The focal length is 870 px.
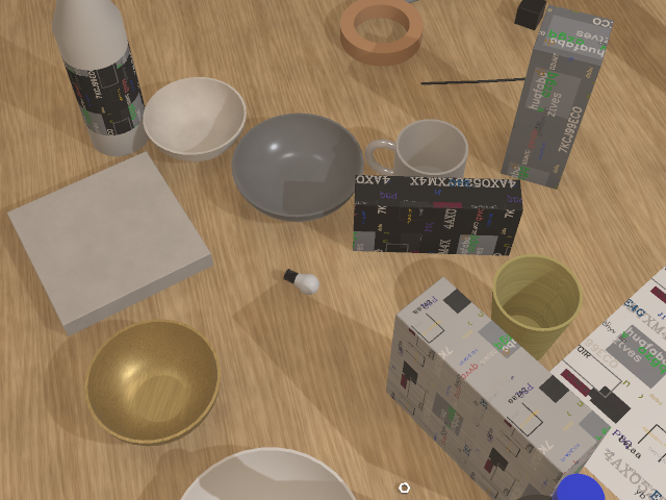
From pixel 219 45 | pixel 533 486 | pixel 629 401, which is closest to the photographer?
pixel 533 486

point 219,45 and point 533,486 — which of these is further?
point 219,45

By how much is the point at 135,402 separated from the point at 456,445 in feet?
1.087

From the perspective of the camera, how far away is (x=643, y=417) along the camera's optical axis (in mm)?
904

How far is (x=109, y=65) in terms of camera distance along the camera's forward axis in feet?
3.182

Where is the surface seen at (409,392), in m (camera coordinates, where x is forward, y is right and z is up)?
(0.864, 0.076, -0.140)

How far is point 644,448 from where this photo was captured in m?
0.885

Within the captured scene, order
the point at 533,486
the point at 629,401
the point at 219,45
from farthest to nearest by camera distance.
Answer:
1. the point at 219,45
2. the point at 629,401
3. the point at 533,486

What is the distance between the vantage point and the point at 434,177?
3.146ft

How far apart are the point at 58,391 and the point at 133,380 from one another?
8.0 centimetres

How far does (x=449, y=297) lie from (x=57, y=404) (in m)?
0.427

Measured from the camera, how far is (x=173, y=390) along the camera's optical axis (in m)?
0.914

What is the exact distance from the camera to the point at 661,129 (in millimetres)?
1117

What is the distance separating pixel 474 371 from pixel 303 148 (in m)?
0.438

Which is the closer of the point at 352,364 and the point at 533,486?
the point at 533,486

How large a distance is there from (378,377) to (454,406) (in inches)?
5.74

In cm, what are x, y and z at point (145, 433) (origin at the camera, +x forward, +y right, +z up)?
(88.1, -19.0, -18.6)

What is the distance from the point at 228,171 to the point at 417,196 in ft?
0.858

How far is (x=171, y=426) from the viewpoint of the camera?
0.891m

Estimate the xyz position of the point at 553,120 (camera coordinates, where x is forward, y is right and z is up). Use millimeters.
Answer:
(974, 245, 144)

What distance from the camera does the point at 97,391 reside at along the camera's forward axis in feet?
2.898

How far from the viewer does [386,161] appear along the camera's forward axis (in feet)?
3.569
